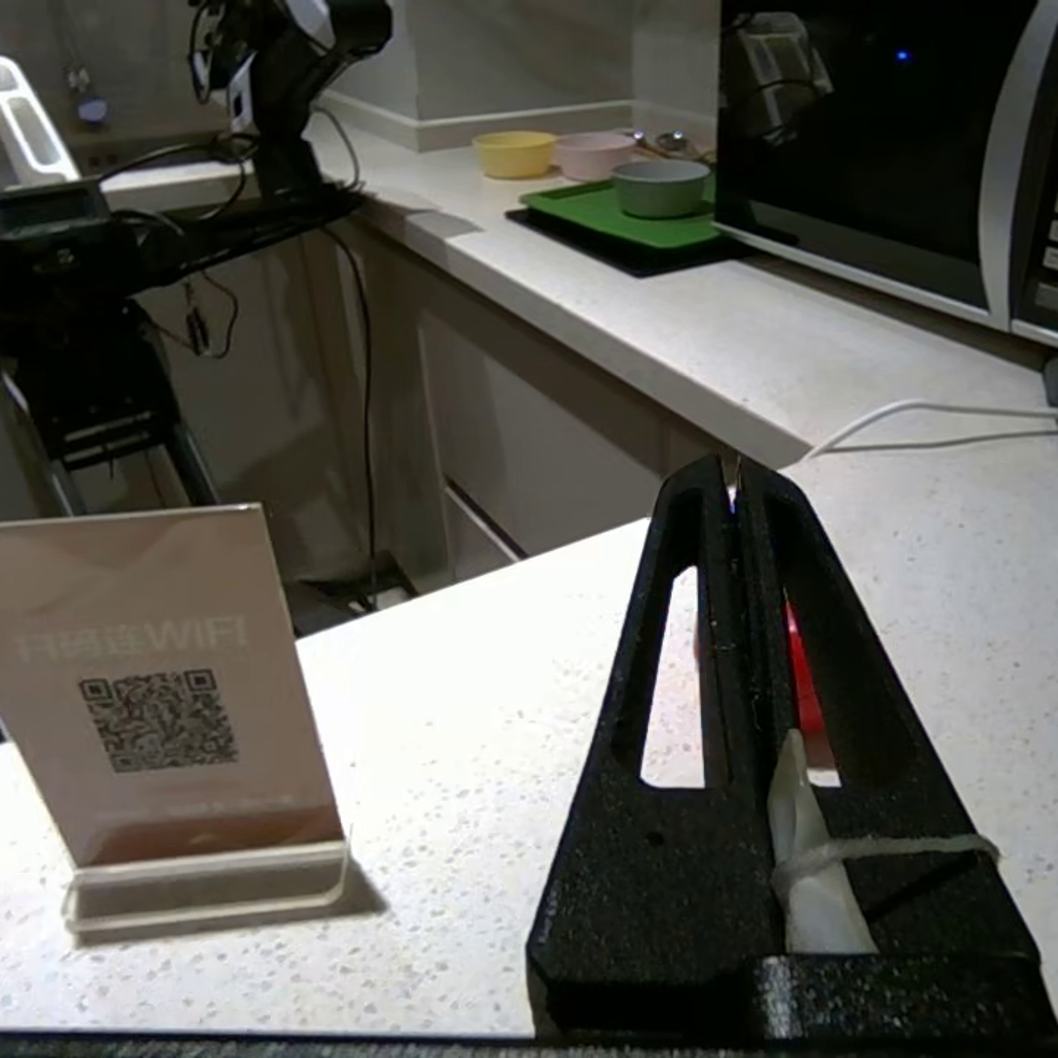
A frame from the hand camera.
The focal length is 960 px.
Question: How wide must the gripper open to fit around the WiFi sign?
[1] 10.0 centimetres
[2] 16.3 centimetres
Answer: [1] 10.0 centimetres

